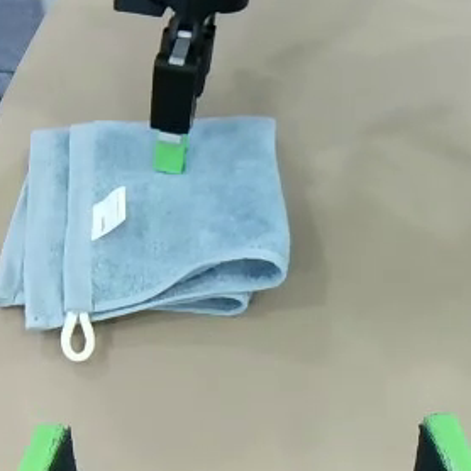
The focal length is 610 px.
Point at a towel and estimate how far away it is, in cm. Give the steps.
Position in the image: (200, 243)
Edges: (8, 231), (284, 209)
Span in the image = sqrt((284 - 8)^2 + (231 - 209)^2) = 277 px
Real span ≈ 20.6 cm
Depth = focal length * real span / span in the image = 610 * 20.6 / 277 = 45.4 cm
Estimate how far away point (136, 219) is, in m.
0.45
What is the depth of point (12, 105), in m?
0.52
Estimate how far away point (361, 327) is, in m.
0.41
